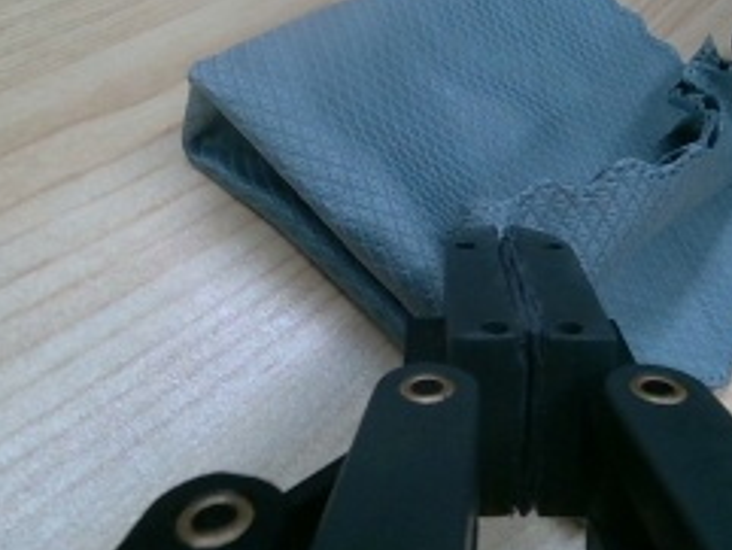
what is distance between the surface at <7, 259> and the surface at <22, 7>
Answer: Just about 7.3cm.
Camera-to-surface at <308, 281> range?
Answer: It's roughly 13.0cm from the lens.
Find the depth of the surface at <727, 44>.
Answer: About 18.7cm from the camera.
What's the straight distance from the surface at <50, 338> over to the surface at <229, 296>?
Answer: Around 3.0cm, point to point.
